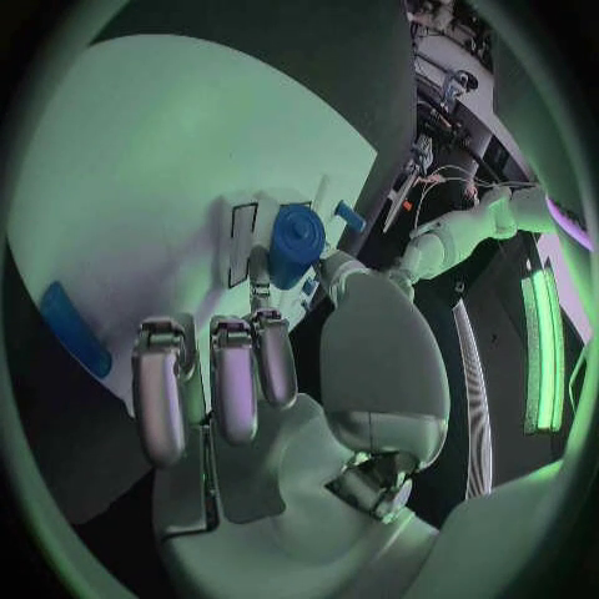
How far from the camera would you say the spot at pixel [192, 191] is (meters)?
0.073 m
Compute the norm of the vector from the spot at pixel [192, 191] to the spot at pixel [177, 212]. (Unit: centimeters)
1.2 cm
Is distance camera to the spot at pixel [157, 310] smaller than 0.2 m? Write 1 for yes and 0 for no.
1
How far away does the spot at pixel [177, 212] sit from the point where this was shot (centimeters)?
7.2 cm
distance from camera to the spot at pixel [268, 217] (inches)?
4.2 in
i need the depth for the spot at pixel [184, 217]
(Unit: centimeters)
7.7 cm
